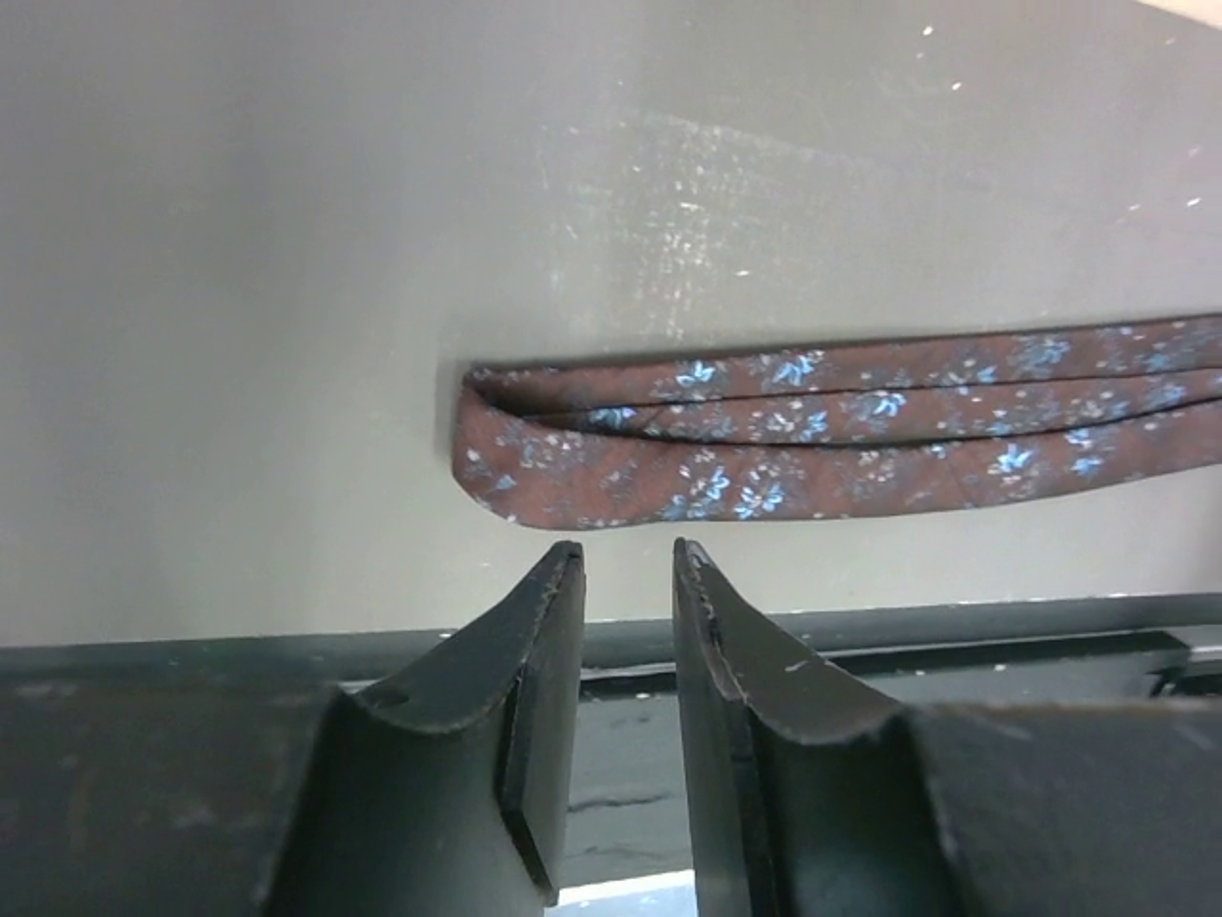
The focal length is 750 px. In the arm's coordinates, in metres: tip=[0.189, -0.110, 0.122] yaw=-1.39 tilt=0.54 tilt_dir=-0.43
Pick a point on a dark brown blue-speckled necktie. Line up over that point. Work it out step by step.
Dark brown blue-speckled necktie: at (888, 428)
Going straight down, the gripper lands at: (522, 389)
Gap right in the image ≈ 0.146 m
Gap up in the image ≈ -0.035 m
Image right, in the arm's axes = (cos(yaw), sin(yaw)) = (cos(-1.39), sin(-1.39)) = (0.180, -0.984)
Image up, in the arm's axes = (-sin(yaw), cos(yaw)) = (0.984, 0.180)
Move = gap right · image right + gap up · image up = 0.146 · (0.180, -0.984) + (-0.035) · (0.984, 0.180) = (-0.008, -0.150) m
Target = tip + move = (0.189, -0.110) + (-0.008, -0.150) = (0.181, -0.260) m
Length of the move = √((-0.008)² + (-0.150)²) = 0.150 m
Lined up to begin with (within 0.02 m)? 0.150 ≥ 0.02, so no
